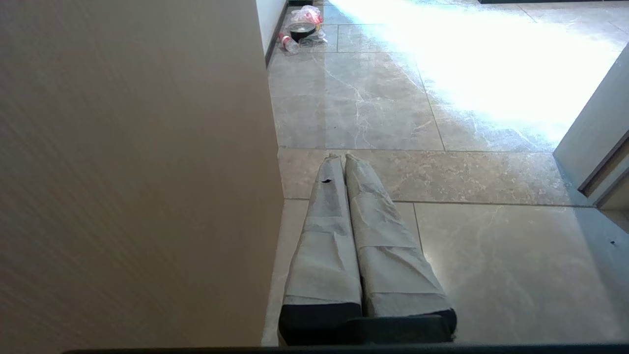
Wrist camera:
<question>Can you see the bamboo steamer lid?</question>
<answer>no</answer>
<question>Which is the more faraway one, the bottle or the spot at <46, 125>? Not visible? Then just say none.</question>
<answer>the bottle</answer>
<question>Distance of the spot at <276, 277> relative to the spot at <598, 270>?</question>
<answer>~0.828 meters</answer>
